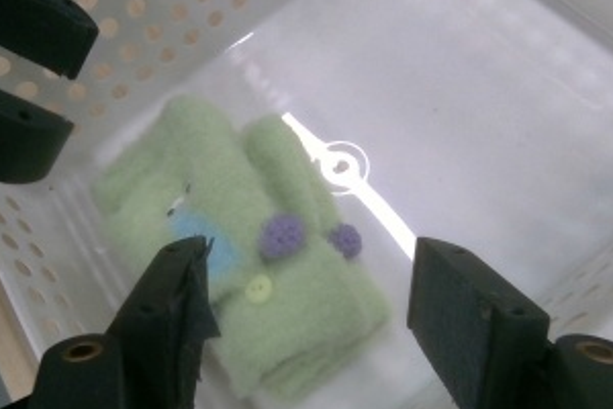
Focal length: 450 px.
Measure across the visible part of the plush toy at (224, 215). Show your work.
True size ≈ 12.1 cm
Endpoints: (150, 129), (349, 360)
Size in pixels = √((349 - 150)² + (360 - 129)²) = 305 px
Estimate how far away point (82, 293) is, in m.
0.212
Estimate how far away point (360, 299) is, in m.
0.156
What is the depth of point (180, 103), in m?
0.173
